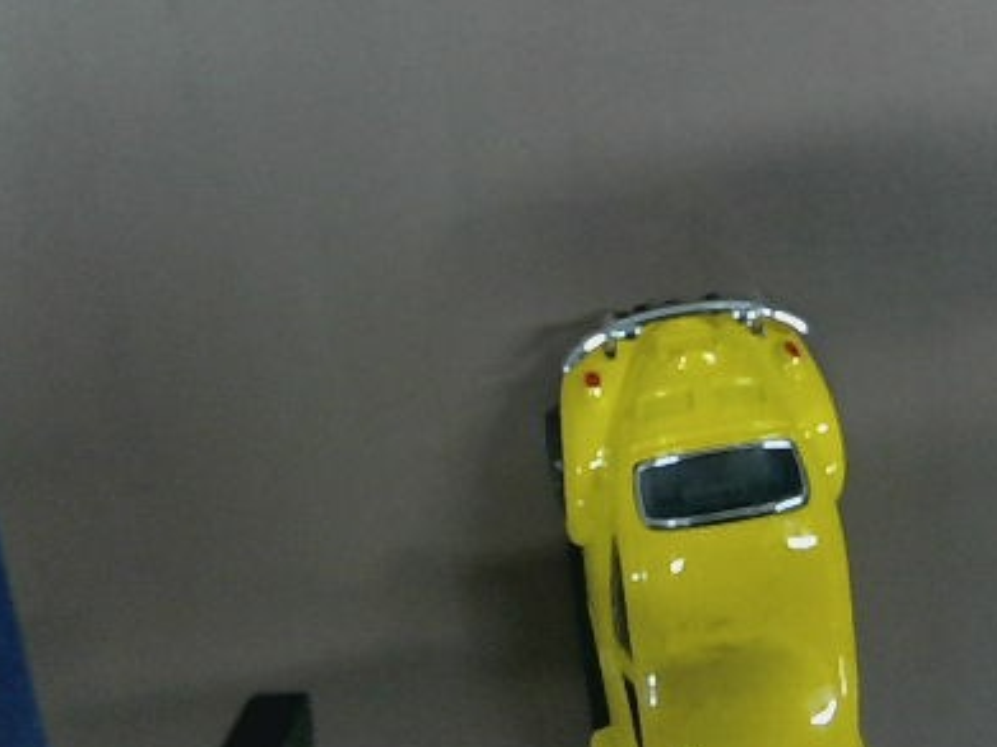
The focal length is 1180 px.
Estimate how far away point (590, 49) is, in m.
0.195
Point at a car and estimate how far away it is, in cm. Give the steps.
Pixel: (697, 429)
Opposite edges: (585, 616), (848, 581)
Apparent size = sqrt((848 - 585)^2 + (616 - 581)^2) = 265 px
Physical size: about 4.4 cm
Depth = focal length * physical size / apparent size = 1180 * 4.4 / 265 = 19.6 cm
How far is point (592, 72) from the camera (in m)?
0.196
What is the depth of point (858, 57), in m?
0.199
